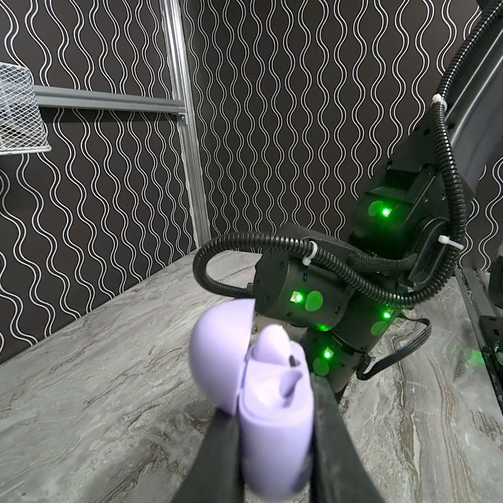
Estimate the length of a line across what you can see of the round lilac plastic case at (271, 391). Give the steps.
True size ~ 2.2 cm
Edges: (228, 413), (308, 373)
Apparent size = sqrt((308 - 228)**2 + (413 - 373)**2) = 89 px
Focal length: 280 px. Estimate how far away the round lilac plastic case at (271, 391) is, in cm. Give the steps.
Depth = focal length * true size / apparent size = 280 * 2.2 / 89 = 6.9 cm
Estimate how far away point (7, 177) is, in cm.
48.8
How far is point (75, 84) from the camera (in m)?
0.577
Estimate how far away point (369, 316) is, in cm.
22.6
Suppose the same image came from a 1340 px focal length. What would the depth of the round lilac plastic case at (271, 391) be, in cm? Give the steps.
Depth = focal length * true size / apparent size = 1340 * 2.2 / 89 = 33.1 cm
